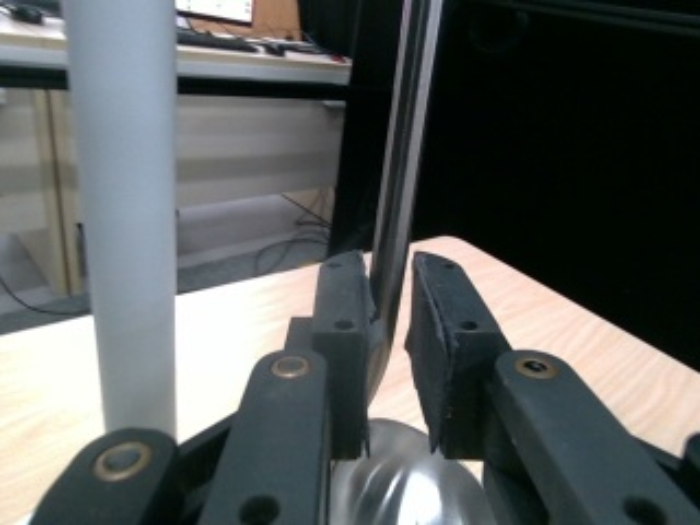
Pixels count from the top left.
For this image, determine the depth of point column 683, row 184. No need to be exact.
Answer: about 102 centimetres
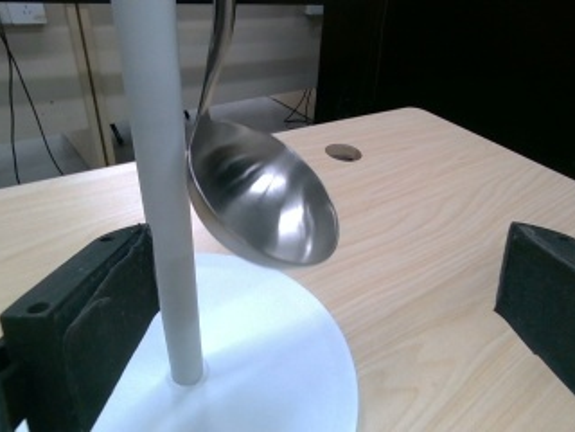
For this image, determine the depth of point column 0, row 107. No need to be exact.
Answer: about 112 centimetres
